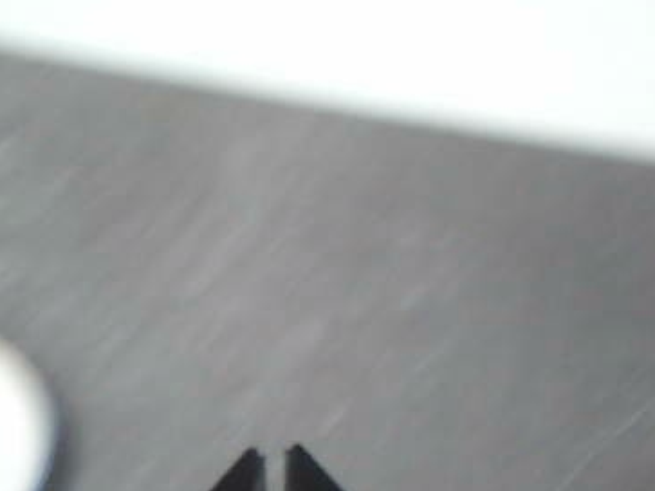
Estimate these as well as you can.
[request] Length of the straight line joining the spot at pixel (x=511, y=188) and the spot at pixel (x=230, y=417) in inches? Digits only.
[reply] 14.5
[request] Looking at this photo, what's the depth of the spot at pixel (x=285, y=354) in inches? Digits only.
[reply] 22.3
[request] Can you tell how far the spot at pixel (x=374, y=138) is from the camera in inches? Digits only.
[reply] 31.7
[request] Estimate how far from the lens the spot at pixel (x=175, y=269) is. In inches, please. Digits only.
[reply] 24.8
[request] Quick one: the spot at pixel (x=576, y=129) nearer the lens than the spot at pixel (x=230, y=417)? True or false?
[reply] False
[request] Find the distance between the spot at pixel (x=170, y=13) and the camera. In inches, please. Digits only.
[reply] 33.1
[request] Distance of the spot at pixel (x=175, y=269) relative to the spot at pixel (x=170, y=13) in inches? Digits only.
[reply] 13.2
